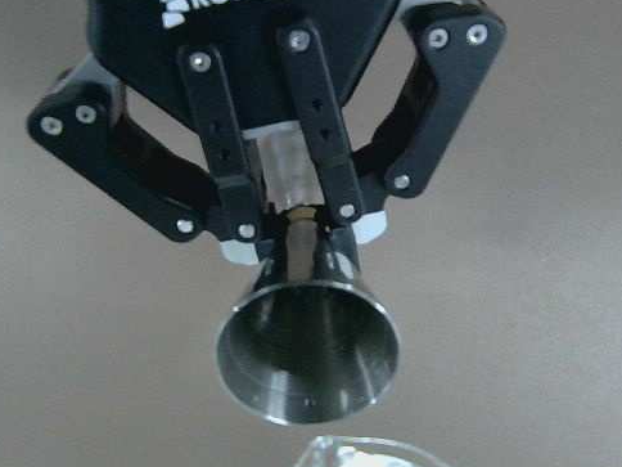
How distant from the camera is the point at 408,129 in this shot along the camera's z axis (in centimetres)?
16.9

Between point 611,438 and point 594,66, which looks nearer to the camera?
point 594,66

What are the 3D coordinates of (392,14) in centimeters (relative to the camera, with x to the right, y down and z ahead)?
(2.1, -5.5, 14.8)

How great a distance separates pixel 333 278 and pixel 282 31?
6.1 cm

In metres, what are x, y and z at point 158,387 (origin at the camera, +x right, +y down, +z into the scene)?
(-0.096, 0.097, 0.380)

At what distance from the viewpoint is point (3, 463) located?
1.268 feet

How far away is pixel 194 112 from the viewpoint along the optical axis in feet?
0.505

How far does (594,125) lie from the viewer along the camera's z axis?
1.164ft

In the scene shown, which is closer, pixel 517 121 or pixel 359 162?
pixel 359 162

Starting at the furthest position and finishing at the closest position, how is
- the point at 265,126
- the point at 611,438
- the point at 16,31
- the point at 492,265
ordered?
the point at 611,438
the point at 492,265
the point at 16,31
the point at 265,126

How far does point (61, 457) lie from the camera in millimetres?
387

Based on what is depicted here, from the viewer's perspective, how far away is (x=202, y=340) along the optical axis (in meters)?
0.374

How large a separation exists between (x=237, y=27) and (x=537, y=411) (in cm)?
34.4

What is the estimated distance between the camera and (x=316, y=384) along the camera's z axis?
165mm

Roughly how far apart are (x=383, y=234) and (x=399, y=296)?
0.135ft

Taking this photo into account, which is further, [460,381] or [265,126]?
[460,381]

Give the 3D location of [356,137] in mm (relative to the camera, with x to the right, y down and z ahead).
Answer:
(27, -57, 351)

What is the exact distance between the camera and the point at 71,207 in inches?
13.86

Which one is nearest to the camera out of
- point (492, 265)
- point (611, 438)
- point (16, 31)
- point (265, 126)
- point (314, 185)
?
point (265, 126)

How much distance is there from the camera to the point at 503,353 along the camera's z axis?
385 millimetres

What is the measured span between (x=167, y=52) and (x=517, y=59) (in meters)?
0.257

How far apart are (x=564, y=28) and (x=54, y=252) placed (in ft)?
1.080

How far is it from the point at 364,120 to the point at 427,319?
132mm
